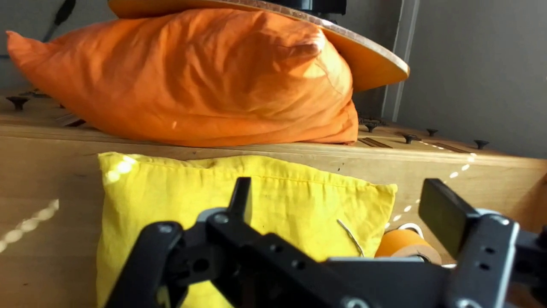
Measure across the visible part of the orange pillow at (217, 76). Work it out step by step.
Actual span ≈ 40.9 cm
Opposite edges: (30, 81), (350, 74)
Apparent span = √((350 − 30)² + (81 − 74)²) = 320 px
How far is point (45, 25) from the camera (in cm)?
107.6
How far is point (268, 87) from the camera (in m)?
0.327
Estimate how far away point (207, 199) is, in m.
0.411
